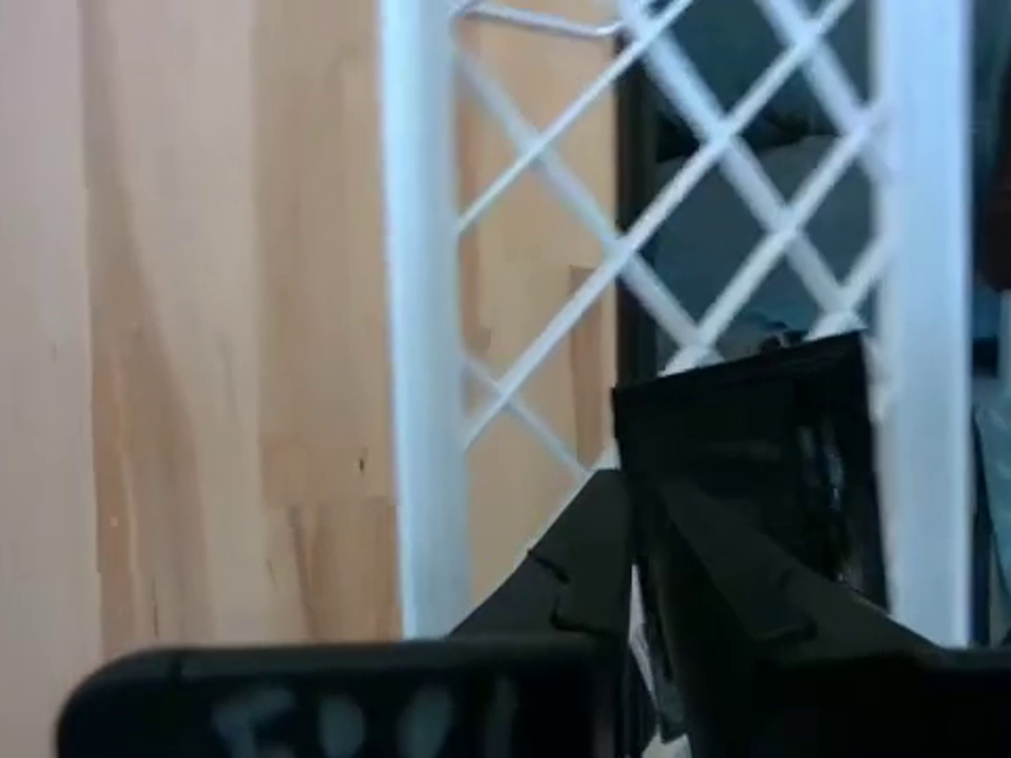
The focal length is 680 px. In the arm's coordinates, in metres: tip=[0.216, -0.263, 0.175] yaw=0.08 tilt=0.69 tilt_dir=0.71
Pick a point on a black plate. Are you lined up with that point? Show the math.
Black plate: pixel (750, 430)
Going straight down, the gripper lands at: (366, 454)
Gap right in the image ≈ 0.019 m
Gap up in the image ≈ 0.012 m
Image right, in the arm's axes = (cos(yaw), sin(yaw)) = (cos(0.08), sin(0.08)) = (0.997, 0.080)
Image up, in the arm's axes = (-sin(yaw), cos(yaw)) = (-0.080, 0.997)
Move = gap right * image right + gap up * image up = 0.019 * (0.997, 0.080) + 0.012 * (-0.080, 0.997) = (0.018, 0.013) m
New position = tip + move = (0.216, -0.263) + (0.018, 0.013) = (0.234, -0.250) m
Length of the move = sqrt(0.018^2 + 0.013^2) = 0.022 m
Lined up (within 0.02 m)? 0.022 >= 0.02, so no
